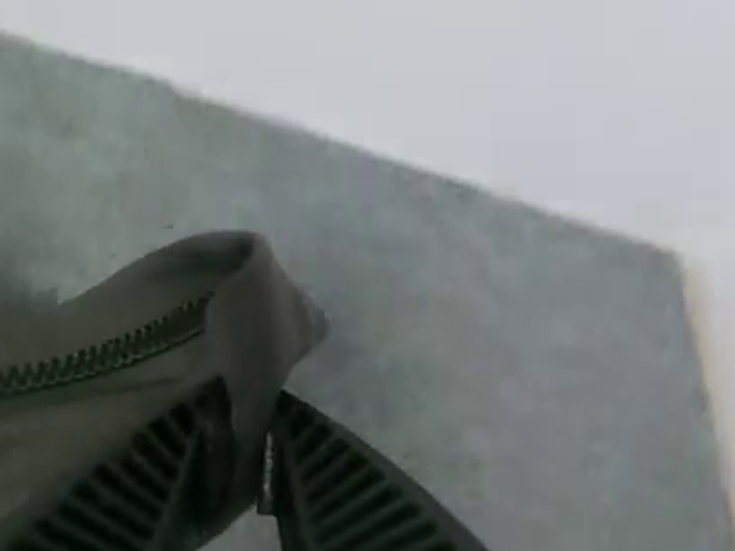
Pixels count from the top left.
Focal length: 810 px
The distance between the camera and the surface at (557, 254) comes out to 537 mm.
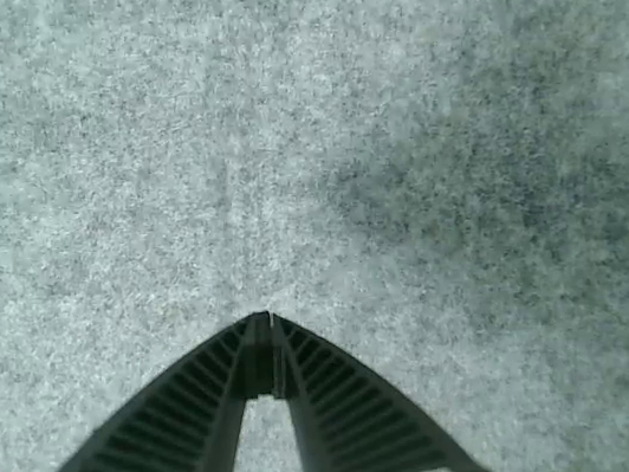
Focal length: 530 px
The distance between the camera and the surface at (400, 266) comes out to 176 mm.
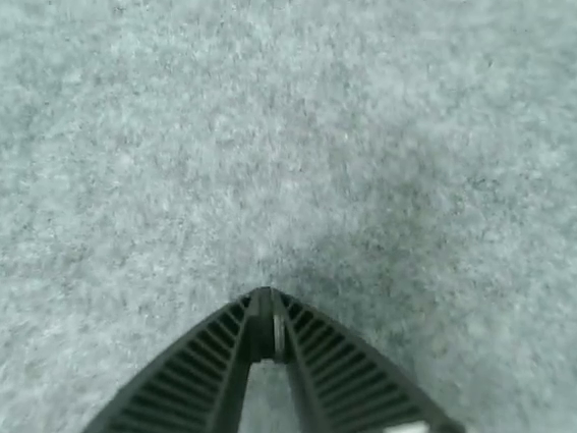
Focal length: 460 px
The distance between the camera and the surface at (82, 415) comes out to 149 mm.
